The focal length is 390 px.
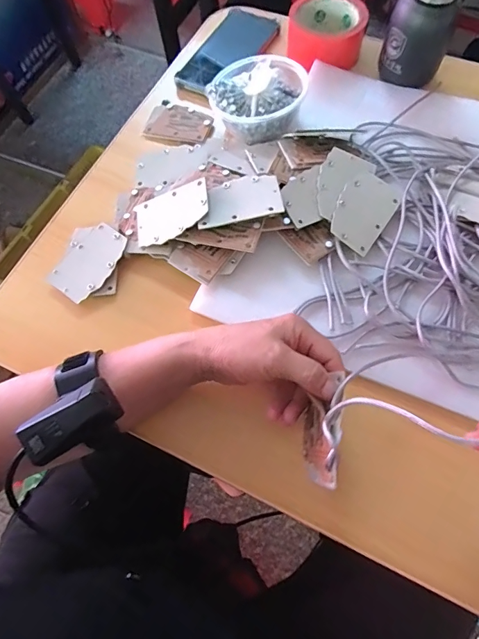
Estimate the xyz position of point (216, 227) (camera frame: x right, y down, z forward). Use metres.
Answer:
(-0.022, -0.091, 0.388)

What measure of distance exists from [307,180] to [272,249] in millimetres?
82

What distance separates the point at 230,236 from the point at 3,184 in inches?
44.57

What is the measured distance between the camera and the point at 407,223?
1.328 feet

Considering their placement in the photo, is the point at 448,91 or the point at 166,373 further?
the point at 448,91

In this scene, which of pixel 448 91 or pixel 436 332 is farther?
pixel 448 91

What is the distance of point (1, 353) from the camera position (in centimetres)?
40.2

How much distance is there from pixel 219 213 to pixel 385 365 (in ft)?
0.694

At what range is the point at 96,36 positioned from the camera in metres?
1.606

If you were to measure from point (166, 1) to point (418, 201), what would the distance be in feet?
2.698

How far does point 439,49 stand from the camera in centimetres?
46.4

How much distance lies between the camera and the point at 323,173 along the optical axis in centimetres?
41.0

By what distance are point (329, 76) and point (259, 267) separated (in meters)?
0.293

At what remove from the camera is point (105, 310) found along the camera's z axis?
410 mm

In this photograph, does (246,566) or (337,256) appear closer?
(337,256)

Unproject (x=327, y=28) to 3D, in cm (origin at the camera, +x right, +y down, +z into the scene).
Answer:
(12.3, -40.6, 54.9)

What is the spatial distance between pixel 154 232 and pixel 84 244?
0.079m

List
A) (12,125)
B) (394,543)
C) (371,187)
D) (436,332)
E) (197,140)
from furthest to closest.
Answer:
(12,125) → (197,140) → (371,187) → (436,332) → (394,543)

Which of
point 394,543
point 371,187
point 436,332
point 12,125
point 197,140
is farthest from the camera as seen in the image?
point 12,125

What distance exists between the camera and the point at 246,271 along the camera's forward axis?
1.305ft

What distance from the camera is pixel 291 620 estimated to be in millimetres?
413

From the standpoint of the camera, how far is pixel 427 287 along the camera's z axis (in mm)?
379

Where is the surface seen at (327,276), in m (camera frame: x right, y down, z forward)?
(0.087, -0.042, 0.390)
